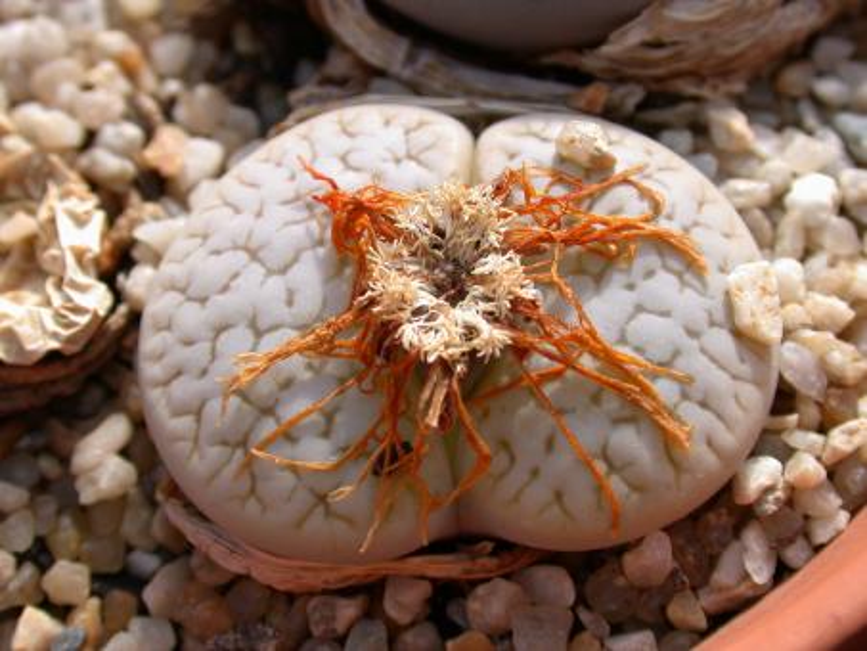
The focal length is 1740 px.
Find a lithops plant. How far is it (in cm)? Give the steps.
Pixel: (489, 416)
Edges: (144, 353), (776, 347)
Size in the image = √((776 − 144)² + (353 − 347)²) = 632 px
Actual size ≈ 3.0 cm
Depth = focal length × actual size / size in the image = 1740 × 3.0 / 632 = 8.3 cm
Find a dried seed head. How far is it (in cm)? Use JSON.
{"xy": [448, 274], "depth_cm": 8.0}
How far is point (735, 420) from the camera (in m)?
0.082
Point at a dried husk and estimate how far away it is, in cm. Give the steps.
Pixel: (332, 571)
Edges: (175, 525), (538, 560)
Size in the image = √((538 − 175)² + (560 − 525)²) = 365 px
Actual size ≈ 1.8 cm
Depth = focal length × actual size / size in the image = 1740 × 1.8 / 365 = 8.6 cm
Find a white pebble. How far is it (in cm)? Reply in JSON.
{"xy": [756, 301], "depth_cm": 8.3}
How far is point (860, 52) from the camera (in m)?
0.102
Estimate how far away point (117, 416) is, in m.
0.093
